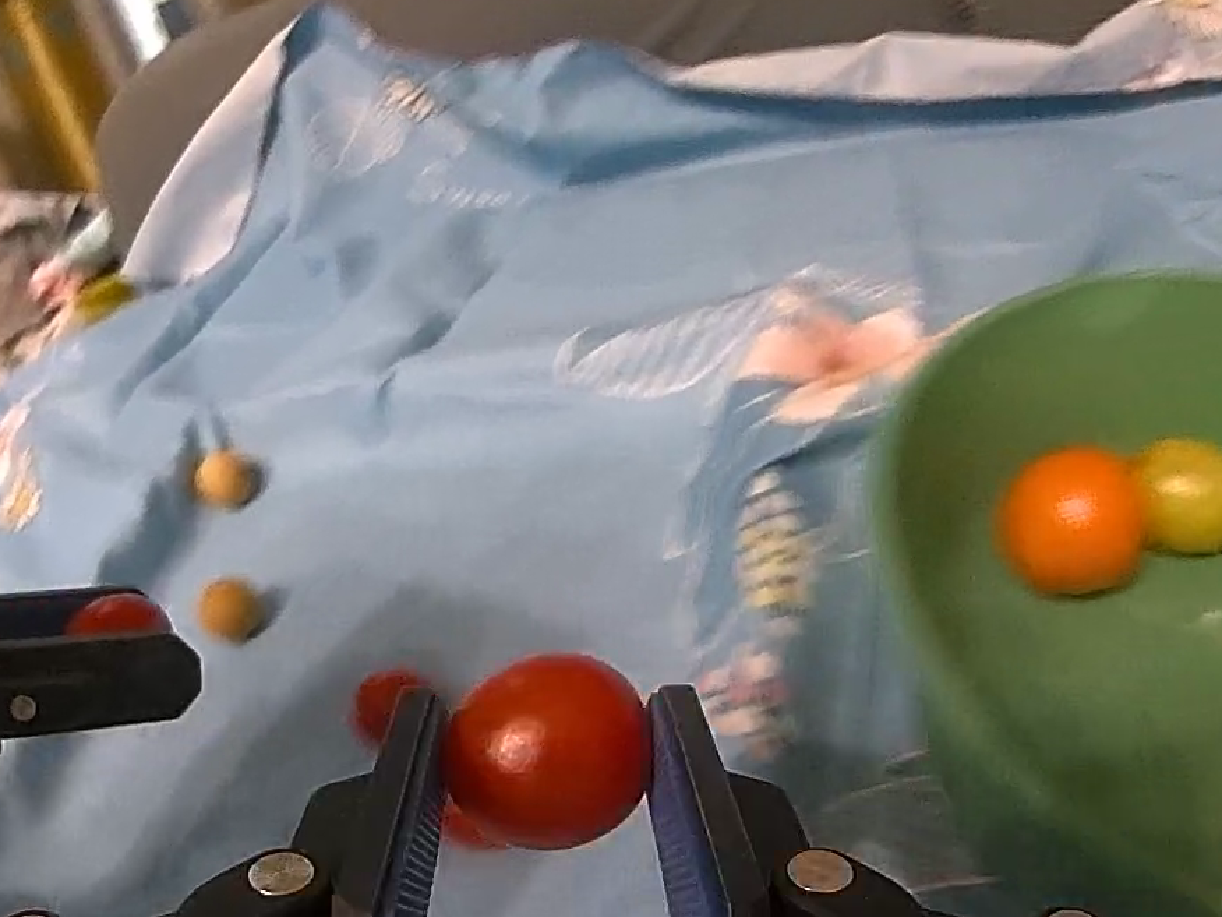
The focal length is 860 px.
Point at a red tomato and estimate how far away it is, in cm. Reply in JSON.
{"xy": [547, 751], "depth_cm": 10.6}
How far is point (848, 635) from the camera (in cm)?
22.6
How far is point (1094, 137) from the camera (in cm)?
42.2
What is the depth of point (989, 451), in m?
0.223
